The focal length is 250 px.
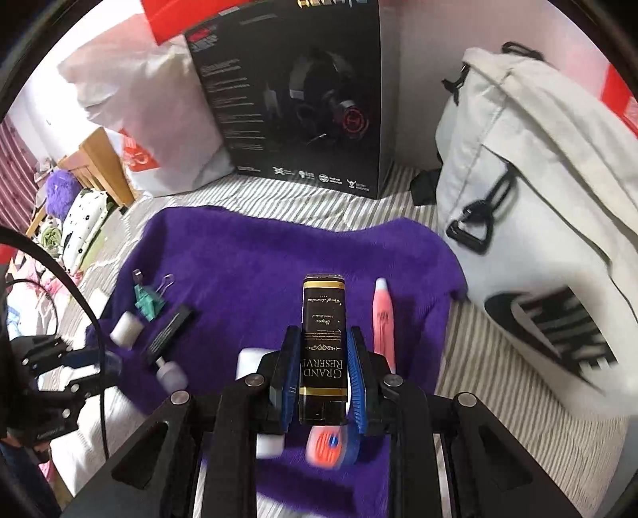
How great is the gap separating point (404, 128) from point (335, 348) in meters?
0.281

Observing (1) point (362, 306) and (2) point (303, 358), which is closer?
(2) point (303, 358)

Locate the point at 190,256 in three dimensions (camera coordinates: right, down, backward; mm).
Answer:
(-155, -16, -253)

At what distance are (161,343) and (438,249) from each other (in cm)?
26.0

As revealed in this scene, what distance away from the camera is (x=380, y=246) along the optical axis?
7.68 inches

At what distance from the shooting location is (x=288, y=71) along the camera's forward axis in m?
0.167

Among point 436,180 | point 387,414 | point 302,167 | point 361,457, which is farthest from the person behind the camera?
point 302,167

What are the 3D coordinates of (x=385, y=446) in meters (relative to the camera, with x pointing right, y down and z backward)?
(0.044, 0.128, -0.141)

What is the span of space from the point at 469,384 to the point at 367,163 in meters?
0.229

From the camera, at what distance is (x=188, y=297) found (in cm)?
22.6

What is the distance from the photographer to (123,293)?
0.214m

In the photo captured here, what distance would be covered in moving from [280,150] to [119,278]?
0.246 m

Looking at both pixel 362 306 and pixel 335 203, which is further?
pixel 335 203

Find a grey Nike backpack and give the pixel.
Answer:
(538, 223)

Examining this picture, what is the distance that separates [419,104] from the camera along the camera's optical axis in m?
0.221

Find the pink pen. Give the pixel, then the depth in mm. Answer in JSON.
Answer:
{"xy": [384, 319], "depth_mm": 182}

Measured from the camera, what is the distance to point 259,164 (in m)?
0.296

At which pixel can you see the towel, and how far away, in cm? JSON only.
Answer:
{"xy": [259, 255], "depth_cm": 23.7}

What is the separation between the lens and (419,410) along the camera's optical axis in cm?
6.3

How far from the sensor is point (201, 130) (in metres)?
0.254
